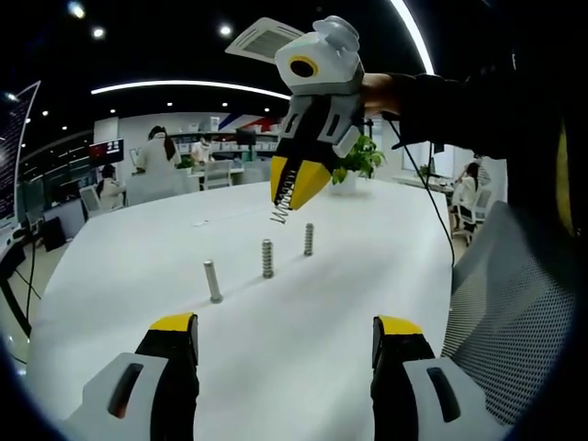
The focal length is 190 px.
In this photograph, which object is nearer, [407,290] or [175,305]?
[175,305]

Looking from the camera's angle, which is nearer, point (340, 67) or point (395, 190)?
point (340, 67)

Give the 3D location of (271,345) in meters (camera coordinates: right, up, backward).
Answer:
(-0.018, -0.118, -0.168)

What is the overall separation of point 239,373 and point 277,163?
204 millimetres

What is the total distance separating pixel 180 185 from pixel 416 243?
1.30m

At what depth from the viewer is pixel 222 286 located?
25.8 cm

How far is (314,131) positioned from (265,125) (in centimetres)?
714.5

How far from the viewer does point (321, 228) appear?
1.601ft

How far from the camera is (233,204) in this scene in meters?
0.74

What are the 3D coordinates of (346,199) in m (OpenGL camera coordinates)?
(0.256, 0.125, -0.840)

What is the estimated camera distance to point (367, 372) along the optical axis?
131mm

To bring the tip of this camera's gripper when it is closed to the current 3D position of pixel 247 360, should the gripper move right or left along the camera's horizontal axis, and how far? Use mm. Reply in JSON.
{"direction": "left", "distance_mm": 43}

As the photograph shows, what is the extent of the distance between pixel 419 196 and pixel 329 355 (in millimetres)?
1272

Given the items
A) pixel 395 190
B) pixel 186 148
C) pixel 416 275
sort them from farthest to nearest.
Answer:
pixel 186 148, pixel 395 190, pixel 416 275

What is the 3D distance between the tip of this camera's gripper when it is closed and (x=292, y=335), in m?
0.09

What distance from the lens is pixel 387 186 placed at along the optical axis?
139.9cm

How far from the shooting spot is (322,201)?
2.545 feet

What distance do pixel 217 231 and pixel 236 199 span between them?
37.3 cm

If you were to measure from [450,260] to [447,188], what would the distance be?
10.625 feet

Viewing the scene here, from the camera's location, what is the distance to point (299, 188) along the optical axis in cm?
17.0

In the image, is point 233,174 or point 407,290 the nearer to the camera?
point 407,290

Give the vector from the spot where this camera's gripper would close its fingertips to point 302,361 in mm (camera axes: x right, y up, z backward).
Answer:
(9, -66, -35)

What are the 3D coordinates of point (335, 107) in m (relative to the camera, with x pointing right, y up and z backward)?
(0.045, 0.117, -0.160)

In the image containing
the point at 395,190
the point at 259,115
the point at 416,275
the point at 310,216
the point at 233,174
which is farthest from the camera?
the point at 259,115

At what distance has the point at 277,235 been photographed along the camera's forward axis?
0.44 m

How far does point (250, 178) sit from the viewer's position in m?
2.77

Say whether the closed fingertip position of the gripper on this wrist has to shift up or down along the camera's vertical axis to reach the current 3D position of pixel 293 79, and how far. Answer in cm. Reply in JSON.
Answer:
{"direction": "up", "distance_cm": 20.7}
